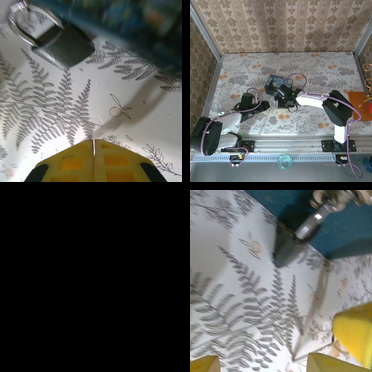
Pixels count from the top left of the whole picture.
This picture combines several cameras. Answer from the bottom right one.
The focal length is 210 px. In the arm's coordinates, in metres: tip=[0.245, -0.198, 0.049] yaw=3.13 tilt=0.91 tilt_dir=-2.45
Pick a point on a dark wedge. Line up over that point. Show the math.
Dark wedge: at (286, 251)
Going straight down, the gripper lands at: (220, 353)
Error right in the image ≈ 0.036 m
Error up in the image ≈ 0.060 m
Image right, in the arm's axes = (cos(yaw), sin(yaw)) = (cos(3.13), sin(3.13)) = (-1.000, 0.012)
Image up, in the arm's axes = (-sin(yaw), cos(yaw)) = (-0.012, -1.000)
Move = error right × image right + error up × image up = 0.036 × (-1.000, 0.012) + 0.060 × (-0.012, -1.000) = (-0.037, -0.060) m
Target = tip + move = (0.245, -0.198) + (-0.037, -0.060) = (0.208, -0.258) m
Distance to move = √((-0.037)² + (-0.060)²) = 0.070 m
Lined up before the move (within 0.02 m)? 0.070 ≥ 0.02, so no
